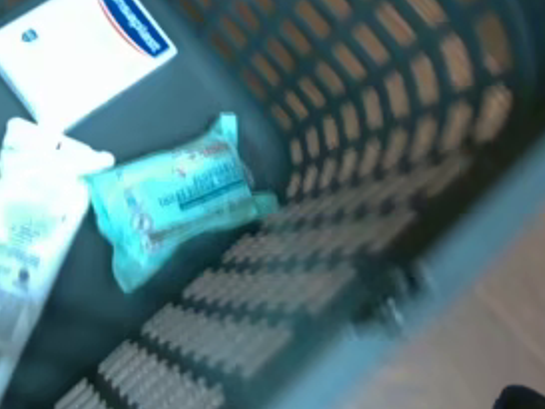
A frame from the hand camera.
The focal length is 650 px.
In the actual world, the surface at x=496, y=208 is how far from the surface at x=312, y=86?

230 mm

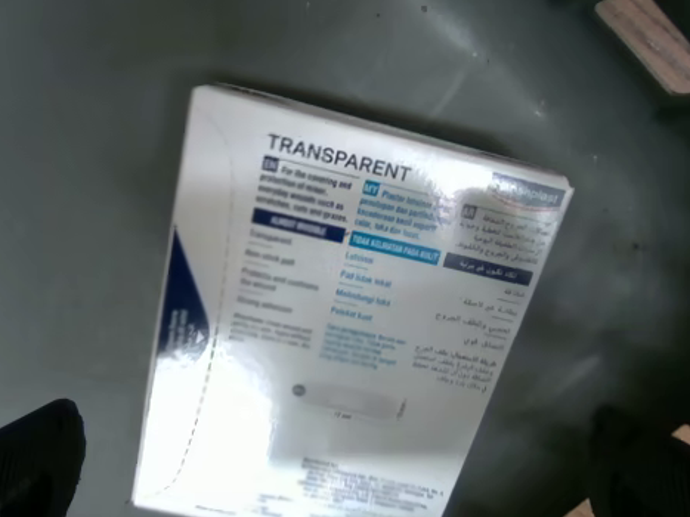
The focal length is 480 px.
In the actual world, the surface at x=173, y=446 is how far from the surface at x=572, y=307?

114 mm

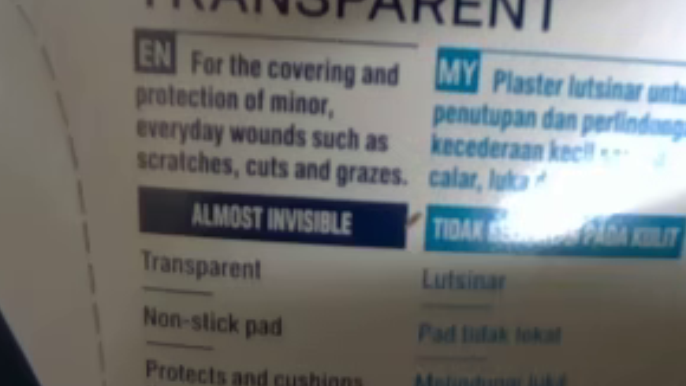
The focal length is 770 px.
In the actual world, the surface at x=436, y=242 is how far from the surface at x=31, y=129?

30 mm

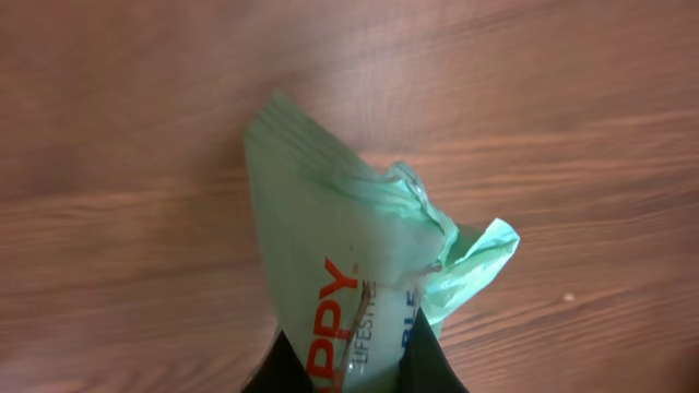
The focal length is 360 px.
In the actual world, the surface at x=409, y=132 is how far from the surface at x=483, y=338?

206 mm

